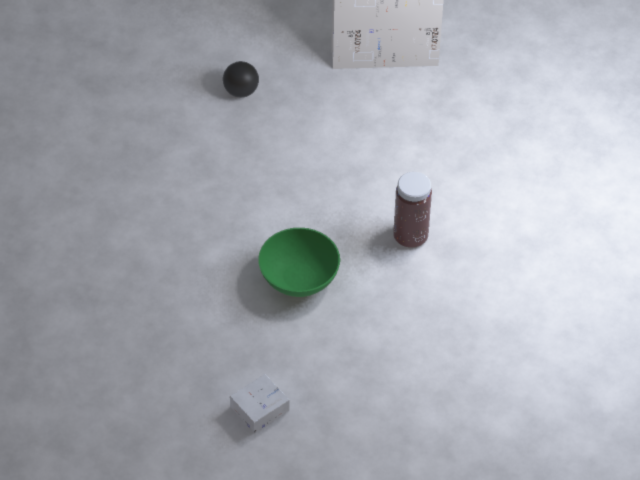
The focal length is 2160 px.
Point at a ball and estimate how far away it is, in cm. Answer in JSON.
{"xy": [240, 79], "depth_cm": 390.8}
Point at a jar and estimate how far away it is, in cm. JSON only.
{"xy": [412, 209], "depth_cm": 365.5}
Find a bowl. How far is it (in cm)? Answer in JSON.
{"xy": [299, 261], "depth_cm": 371.5}
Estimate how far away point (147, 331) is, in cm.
362.5
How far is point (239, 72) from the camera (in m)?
3.91
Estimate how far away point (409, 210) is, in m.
3.66
